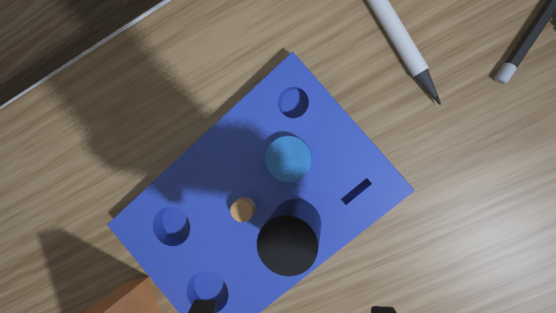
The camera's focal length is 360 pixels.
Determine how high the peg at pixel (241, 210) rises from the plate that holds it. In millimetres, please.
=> 11
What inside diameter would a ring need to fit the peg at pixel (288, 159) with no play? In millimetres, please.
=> 31
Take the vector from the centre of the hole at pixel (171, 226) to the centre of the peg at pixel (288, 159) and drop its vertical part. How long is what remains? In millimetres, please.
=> 102
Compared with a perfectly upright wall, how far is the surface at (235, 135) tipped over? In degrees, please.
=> 90
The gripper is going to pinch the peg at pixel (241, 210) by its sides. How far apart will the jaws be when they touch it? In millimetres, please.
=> 15
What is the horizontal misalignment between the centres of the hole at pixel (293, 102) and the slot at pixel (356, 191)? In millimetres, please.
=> 74
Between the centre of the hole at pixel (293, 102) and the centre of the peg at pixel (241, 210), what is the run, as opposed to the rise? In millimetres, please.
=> 81
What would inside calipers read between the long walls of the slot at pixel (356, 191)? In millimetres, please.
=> 5
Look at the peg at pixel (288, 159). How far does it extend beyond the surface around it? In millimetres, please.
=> 9
